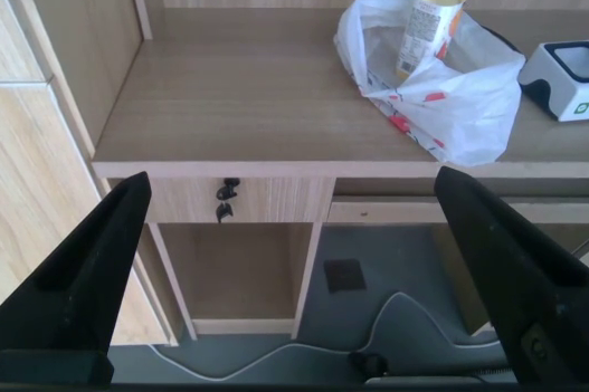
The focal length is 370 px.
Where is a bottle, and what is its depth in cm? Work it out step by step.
Pixel: (434, 19)
Edge pixels: (407, 25), (450, 39)
Apparent size = √((450 − 407)² + (39 − 25)²) = 45 px
Actual size ≈ 6.7 cm
Distance = focal length × actual size / apparent size = 370 × 6.7 / 45 = 55.1 cm
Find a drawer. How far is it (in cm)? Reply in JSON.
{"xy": [273, 200], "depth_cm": 54.5}
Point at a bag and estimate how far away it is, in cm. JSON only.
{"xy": [452, 106], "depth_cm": 44.0}
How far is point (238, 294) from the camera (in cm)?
98.7
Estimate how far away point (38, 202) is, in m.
0.53
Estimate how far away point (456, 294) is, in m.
1.08
